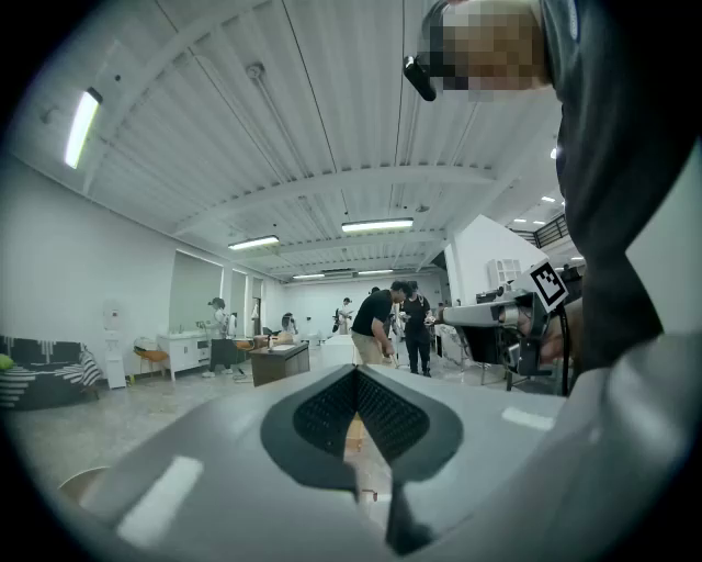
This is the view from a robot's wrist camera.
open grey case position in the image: No open grey case visible.
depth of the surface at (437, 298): 5.46 meters.
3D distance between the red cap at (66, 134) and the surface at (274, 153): Not in frame.
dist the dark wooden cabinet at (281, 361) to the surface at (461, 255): 3.47 meters.
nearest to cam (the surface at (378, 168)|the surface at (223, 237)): The surface at (378, 168).
